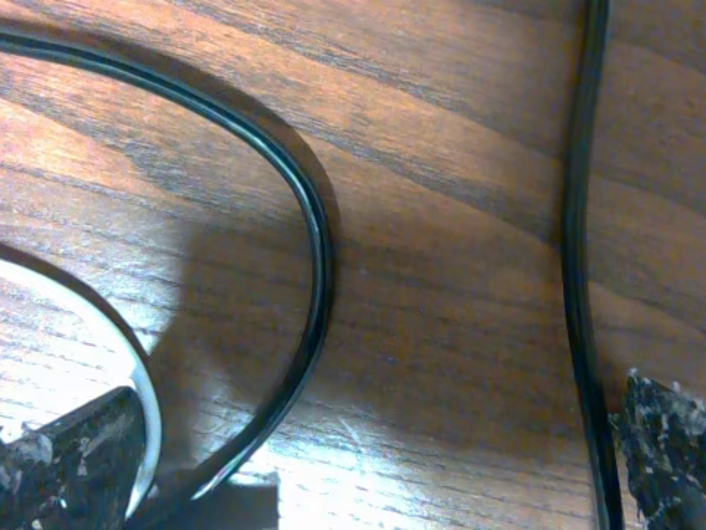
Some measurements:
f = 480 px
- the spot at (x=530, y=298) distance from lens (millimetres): 93
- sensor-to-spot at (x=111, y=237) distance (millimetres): 95
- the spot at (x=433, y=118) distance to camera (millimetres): 90
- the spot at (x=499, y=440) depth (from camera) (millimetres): 96
